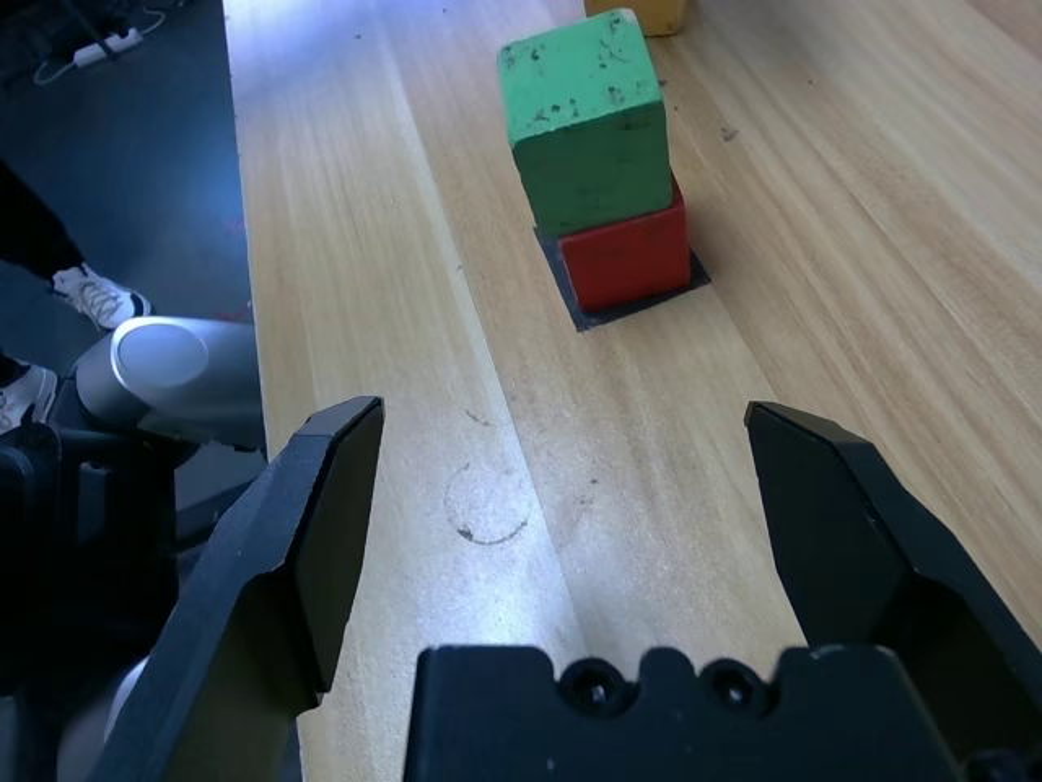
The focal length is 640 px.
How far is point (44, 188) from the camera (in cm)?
185.1
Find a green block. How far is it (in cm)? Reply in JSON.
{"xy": [580, 85], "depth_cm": 16.2}
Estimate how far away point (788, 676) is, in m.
0.059
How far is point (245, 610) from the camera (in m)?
0.077
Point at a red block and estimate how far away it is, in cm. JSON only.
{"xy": [624, 261], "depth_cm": 20.1}
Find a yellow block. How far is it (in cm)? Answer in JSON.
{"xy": [660, 23], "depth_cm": 27.5}
